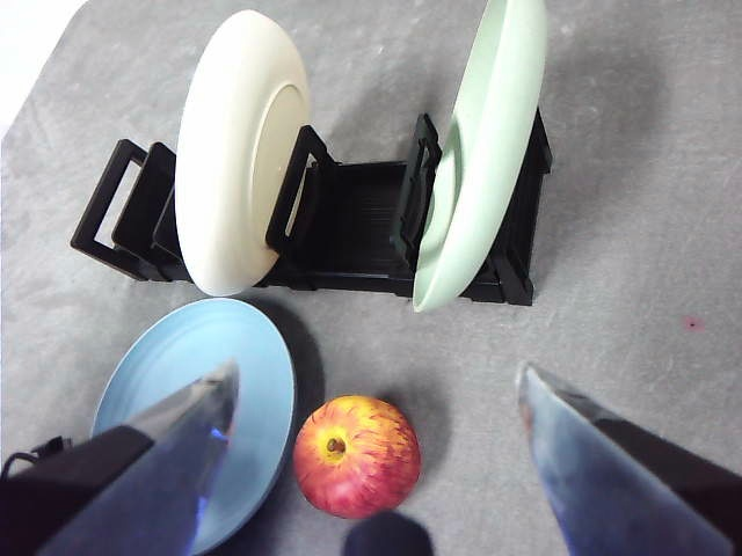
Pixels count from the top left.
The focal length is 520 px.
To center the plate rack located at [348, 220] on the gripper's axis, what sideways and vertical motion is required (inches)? left by 1.0in; down by 1.8in
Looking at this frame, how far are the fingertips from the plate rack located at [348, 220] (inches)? 12.7in
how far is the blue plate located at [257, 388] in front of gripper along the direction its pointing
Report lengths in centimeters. 23.6cm
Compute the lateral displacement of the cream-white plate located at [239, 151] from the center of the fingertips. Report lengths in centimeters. left by 8.1cm
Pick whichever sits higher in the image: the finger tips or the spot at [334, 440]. the finger tips
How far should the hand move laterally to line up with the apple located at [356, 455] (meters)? left by 0.013m
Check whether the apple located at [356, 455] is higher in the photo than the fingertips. no
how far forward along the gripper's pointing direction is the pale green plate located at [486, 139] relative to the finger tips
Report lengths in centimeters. 10.5cm
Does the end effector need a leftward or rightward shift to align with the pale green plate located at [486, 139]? right
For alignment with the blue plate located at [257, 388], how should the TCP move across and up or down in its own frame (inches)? left by 3.8in; down by 6.3in
